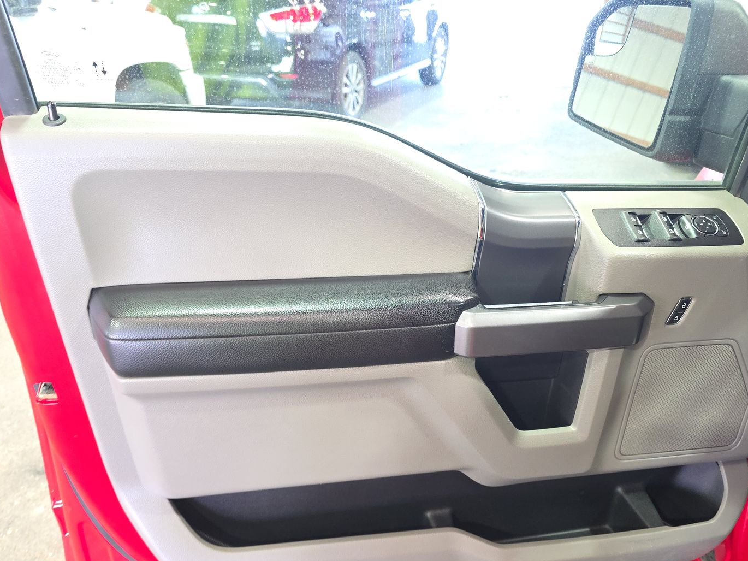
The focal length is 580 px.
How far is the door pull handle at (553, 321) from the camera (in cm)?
73.2
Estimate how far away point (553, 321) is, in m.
0.702
